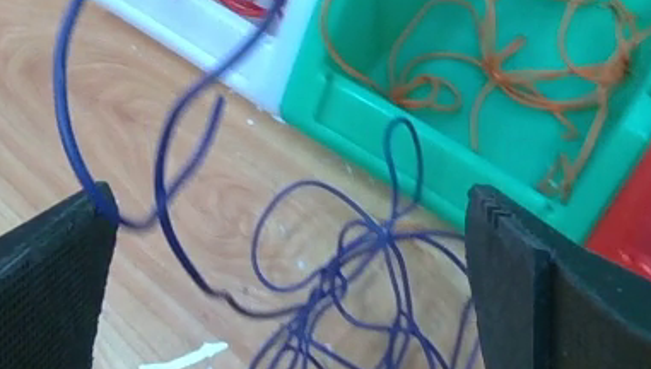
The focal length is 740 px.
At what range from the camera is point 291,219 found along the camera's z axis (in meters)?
0.30

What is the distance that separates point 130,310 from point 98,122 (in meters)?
0.09

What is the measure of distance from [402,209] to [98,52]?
16.0cm

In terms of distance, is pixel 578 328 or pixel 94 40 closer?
pixel 578 328

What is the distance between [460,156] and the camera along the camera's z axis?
10.28 inches

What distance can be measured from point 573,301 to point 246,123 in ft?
0.80

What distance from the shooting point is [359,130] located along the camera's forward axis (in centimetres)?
27.6

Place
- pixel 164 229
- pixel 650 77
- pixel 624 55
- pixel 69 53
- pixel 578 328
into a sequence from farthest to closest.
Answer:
pixel 69 53 > pixel 164 229 > pixel 624 55 > pixel 650 77 > pixel 578 328

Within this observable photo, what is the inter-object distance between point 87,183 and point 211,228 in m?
0.17

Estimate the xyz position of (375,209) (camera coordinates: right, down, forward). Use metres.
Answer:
(0.020, 0.009, 0.304)

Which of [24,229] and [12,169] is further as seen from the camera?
[12,169]

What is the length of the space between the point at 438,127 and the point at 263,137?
75 mm

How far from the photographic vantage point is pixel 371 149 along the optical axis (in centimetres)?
27.6

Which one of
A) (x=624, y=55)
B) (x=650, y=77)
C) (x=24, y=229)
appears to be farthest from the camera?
(x=624, y=55)

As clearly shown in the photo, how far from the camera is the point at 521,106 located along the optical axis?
313mm

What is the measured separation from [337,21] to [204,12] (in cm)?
6.3

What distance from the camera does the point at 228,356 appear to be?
0.29 metres

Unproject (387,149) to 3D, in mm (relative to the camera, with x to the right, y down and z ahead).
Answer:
(23, -13, 272)

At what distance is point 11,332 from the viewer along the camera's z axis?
0.327 ft

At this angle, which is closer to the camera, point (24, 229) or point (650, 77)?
point (24, 229)

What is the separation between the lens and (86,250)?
13.0cm

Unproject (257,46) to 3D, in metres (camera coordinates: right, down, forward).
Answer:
(-0.027, -0.054, 0.284)

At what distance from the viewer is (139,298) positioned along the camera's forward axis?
297 mm
